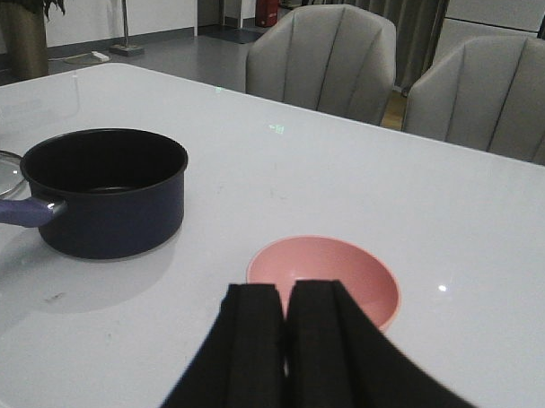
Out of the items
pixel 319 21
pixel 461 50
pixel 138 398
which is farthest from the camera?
pixel 319 21

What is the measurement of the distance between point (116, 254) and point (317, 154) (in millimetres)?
410

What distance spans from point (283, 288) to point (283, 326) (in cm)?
33.7

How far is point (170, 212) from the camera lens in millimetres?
491

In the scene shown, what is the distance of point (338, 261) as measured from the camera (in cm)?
44.9

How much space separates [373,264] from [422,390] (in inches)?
14.70

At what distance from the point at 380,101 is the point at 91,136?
919 millimetres

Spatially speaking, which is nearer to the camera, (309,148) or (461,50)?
(309,148)

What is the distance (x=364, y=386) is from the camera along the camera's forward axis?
72 mm

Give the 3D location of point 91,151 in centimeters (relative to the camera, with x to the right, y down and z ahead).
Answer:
(-22.6, -6.6, 55.5)

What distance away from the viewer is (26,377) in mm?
346

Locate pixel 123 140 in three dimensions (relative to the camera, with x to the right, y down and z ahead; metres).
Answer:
(-0.192, -0.082, 0.572)

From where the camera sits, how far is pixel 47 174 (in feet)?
1.635

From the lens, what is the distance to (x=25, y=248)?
1.572 ft

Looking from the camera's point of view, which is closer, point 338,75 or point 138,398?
point 138,398

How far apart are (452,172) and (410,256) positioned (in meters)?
0.287

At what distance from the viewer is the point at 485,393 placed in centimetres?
37.5

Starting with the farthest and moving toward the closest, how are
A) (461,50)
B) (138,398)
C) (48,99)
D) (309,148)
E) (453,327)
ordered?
(461,50) → (48,99) → (309,148) → (453,327) → (138,398)

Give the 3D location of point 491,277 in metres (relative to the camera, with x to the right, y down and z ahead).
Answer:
(0.253, 0.085, 0.515)

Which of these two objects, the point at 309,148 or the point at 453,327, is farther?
the point at 309,148

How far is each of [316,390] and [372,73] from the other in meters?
1.313

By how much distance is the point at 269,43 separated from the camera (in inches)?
54.63

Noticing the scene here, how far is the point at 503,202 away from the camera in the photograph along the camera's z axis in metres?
0.682
